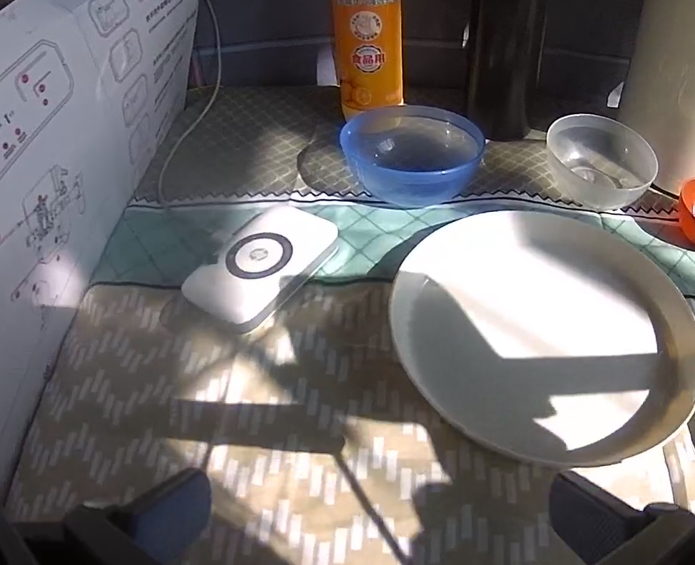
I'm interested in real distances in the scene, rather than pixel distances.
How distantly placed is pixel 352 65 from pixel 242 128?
0.408 ft

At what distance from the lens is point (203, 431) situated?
10.47 inches

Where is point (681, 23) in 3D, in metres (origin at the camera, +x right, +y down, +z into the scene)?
(0.252, -0.211, 0.317)

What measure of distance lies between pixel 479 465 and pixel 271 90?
0.429 metres

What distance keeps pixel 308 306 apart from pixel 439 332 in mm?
80

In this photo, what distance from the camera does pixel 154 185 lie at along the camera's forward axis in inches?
16.96

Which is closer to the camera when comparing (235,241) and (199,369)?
(199,369)

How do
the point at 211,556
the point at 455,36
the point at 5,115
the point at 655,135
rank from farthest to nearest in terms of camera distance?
the point at 455,36 > the point at 655,135 > the point at 5,115 > the point at 211,556

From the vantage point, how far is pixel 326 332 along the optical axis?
1.005 ft

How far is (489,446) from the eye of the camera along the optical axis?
24.3cm

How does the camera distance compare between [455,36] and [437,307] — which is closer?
[437,307]

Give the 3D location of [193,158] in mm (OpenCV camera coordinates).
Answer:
(-137, -113, 454)

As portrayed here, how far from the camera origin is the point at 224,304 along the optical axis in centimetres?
31.0

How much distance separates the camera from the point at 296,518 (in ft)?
0.751

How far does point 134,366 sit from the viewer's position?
299 mm

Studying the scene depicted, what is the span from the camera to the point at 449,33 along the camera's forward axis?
0.483 meters

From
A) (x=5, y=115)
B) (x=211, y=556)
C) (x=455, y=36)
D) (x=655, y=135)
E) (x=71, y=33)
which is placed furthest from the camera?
(x=455, y=36)

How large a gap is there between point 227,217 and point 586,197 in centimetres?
26.9

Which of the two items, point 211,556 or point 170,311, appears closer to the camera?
point 211,556

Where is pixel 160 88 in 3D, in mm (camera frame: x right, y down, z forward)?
(-167, -176, 431)

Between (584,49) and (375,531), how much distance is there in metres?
0.499

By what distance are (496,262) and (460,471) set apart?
5.95 inches

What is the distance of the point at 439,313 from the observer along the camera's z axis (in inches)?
12.27
